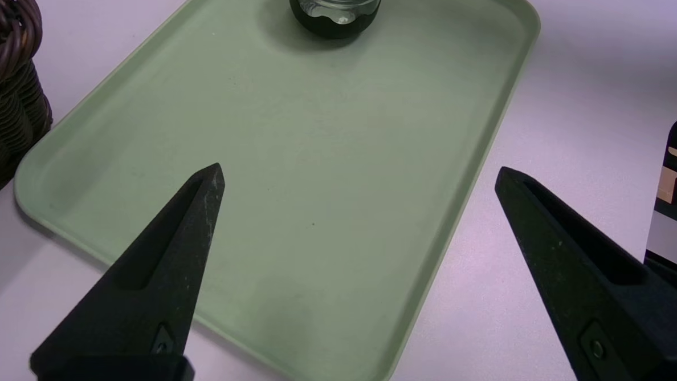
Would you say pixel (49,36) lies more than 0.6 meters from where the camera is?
no

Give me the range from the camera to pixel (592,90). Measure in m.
It's roughly 0.336 meters from the lens.

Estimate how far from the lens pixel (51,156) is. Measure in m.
The depth is 0.239 meters.

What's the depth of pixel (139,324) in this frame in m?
About 0.066 meters from the camera.

